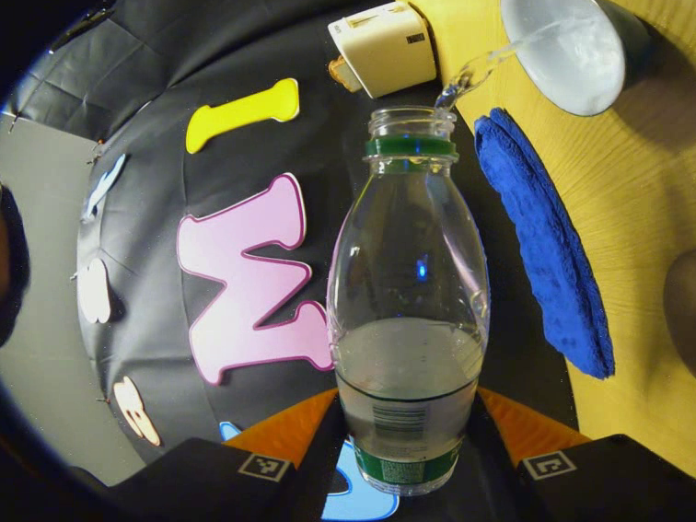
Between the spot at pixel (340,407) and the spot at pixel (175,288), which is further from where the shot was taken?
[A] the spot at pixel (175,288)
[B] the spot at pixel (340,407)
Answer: [A]
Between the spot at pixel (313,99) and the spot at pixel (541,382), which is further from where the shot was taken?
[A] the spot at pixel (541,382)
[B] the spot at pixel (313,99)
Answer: [B]
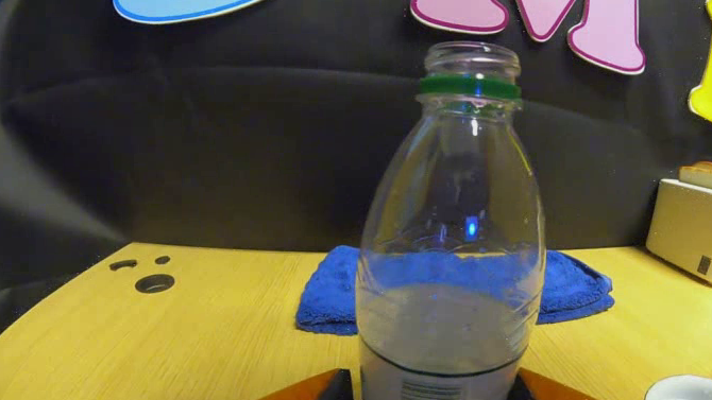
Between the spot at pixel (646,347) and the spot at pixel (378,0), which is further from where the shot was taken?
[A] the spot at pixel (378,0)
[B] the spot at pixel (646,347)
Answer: [A]
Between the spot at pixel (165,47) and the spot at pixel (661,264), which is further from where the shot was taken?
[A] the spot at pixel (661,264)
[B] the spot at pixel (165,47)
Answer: [A]
